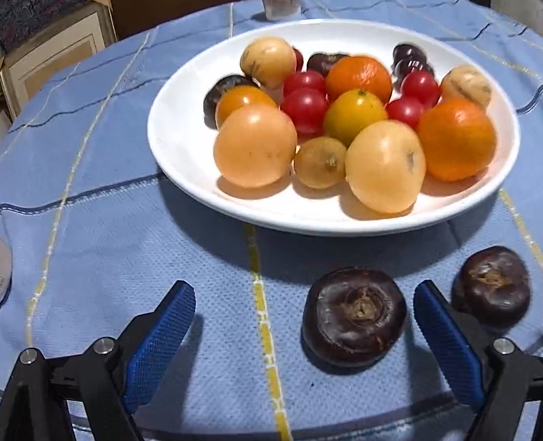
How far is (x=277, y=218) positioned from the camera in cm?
11.5

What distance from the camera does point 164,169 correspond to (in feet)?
0.47

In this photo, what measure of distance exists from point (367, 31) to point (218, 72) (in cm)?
15.1

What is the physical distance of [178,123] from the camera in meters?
0.19

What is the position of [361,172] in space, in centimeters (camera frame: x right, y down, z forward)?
(3.8, -2.0, 12.3)

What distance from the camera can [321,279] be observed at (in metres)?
0.12

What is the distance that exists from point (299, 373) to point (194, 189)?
0.09 metres

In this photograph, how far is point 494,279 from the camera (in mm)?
101

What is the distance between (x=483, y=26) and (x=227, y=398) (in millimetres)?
525

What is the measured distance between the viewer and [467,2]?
36.8 centimetres

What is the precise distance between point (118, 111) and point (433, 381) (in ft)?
1.12

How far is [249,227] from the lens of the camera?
0.535 ft

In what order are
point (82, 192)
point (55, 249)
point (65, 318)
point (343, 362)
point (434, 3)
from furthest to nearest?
1. point (434, 3)
2. point (82, 192)
3. point (55, 249)
4. point (65, 318)
5. point (343, 362)

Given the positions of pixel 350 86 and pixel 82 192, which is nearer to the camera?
pixel 350 86

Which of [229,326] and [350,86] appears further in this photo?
[350,86]

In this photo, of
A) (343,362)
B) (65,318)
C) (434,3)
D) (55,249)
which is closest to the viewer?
(343,362)

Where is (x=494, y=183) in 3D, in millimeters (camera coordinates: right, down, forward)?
(101, -16, 109)

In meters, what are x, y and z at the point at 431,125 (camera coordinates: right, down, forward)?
(0.077, -0.046, 0.124)

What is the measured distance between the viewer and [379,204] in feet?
0.41

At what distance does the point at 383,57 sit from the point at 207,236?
0.23 metres

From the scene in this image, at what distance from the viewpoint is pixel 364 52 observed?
0.24 m

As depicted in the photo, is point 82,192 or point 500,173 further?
point 82,192

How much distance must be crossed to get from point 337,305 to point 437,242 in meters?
0.07
